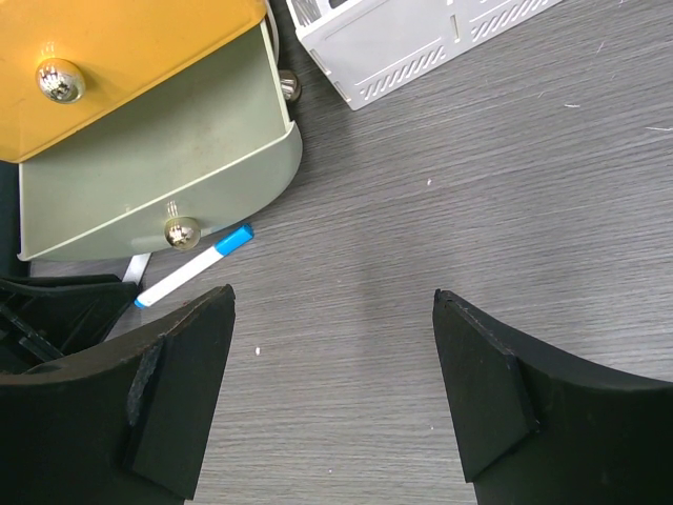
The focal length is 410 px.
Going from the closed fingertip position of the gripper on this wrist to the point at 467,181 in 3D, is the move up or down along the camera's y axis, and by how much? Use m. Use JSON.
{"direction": "up", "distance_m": 0.063}

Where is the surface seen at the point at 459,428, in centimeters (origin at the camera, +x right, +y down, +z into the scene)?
(3.6, 5.2, 12.1)

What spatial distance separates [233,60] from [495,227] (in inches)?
8.86

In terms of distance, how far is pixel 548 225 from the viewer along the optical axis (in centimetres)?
24.4

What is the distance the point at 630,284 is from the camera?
0.224m

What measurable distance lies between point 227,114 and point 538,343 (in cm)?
28.7

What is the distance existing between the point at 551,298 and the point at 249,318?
8.13 inches

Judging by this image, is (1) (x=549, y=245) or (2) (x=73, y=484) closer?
(2) (x=73, y=484)

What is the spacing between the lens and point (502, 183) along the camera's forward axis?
0.843ft

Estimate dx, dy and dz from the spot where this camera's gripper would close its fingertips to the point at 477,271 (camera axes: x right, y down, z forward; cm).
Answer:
(9.0, -0.6, 10.6)

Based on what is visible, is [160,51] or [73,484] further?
[160,51]

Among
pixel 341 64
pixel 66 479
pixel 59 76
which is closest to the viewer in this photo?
pixel 66 479

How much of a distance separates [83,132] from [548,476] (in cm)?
36.5

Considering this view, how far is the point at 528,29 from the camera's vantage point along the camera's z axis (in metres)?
0.265

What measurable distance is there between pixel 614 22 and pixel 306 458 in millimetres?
338

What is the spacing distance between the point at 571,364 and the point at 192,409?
0.094m

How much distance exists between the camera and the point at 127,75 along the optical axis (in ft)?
0.768

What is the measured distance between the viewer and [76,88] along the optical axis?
0.724ft

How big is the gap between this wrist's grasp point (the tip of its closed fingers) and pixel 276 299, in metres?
0.164

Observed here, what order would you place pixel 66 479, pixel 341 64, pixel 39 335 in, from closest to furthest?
pixel 66 479, pixel 341 64, pixel 39 335

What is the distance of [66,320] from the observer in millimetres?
301

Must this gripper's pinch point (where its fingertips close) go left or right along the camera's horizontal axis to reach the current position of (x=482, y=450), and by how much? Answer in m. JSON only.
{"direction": "right", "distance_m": 0.038}

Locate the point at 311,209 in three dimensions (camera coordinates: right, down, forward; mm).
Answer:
(-19, -31, 306)

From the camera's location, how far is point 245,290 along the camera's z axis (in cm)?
31.7

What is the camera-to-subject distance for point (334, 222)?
11.69 inches

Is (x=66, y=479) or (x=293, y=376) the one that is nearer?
(x=66, y=479)

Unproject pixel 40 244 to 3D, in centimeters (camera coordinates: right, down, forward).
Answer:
(-20.8, -0.5, 28.5)
